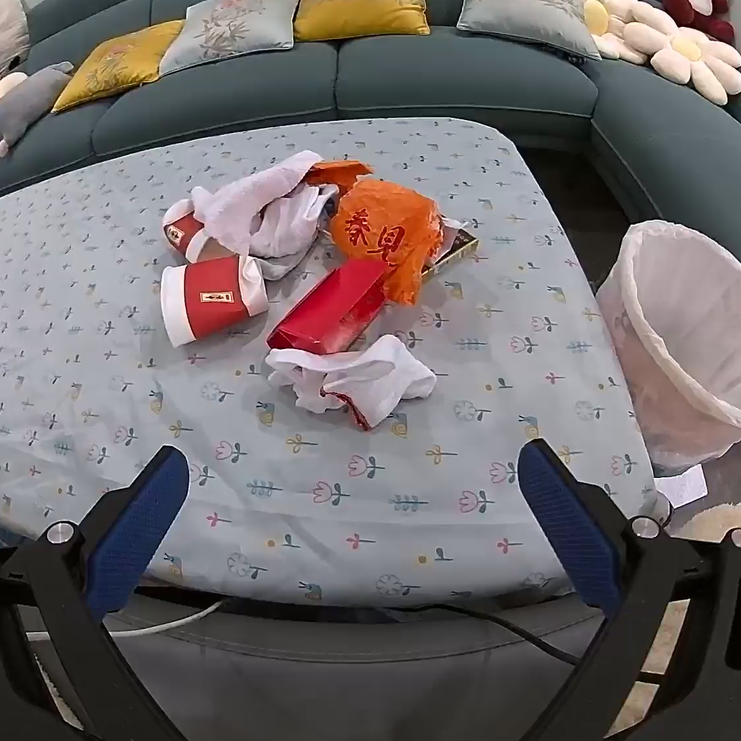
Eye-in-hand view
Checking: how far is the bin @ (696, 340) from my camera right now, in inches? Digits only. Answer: 15.3
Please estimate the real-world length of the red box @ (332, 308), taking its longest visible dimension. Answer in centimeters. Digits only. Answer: 9.2
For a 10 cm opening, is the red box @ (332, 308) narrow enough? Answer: yes
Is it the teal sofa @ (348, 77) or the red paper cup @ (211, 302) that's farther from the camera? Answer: teal sofa
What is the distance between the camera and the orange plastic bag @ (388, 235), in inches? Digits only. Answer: 12.9
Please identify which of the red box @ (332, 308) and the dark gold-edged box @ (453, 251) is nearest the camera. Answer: red box
